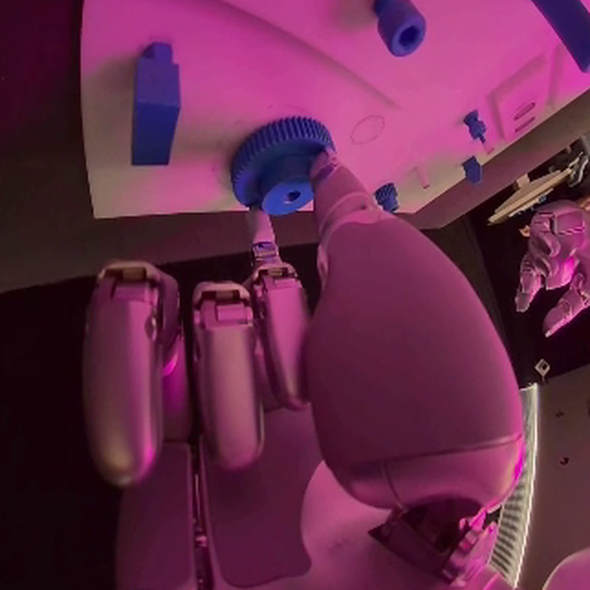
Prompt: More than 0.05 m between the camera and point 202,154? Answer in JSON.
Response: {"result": true}

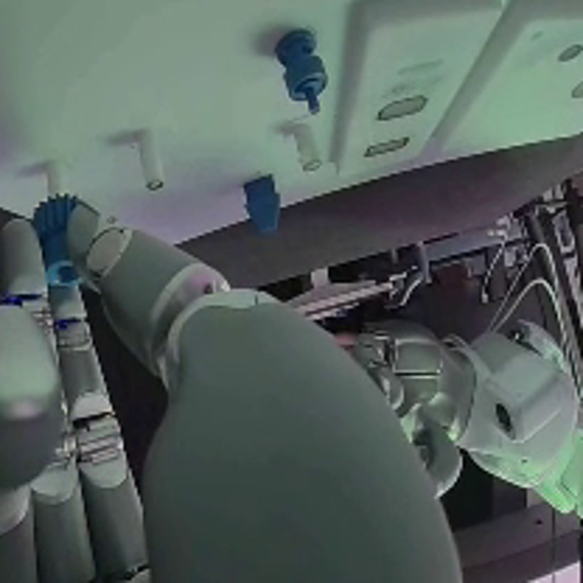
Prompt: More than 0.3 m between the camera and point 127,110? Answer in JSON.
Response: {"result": false}

